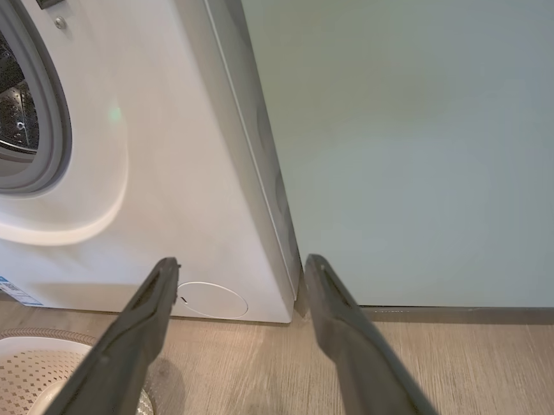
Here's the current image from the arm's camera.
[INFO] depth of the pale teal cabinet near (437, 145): 24 centimetres
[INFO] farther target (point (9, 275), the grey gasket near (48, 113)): point (9, 275)
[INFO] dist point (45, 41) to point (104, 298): 43 centimetres
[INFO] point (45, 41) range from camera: 22 centimetres
